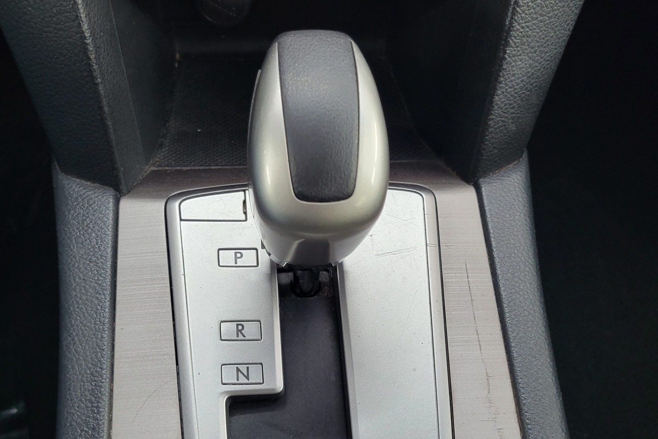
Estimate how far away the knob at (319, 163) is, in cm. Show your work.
Endpoints: (316, 29), (314, 267)
Physical size ≈ 9.8 cm
Apparent size = sqrt((316 - 314)^2 + (267 - 29)^2) = 238 px
Focal length ≈ 720 px
Depth = focal length * physical size / apparent size = 720 * 9.8 / 238 = 29.6 cm
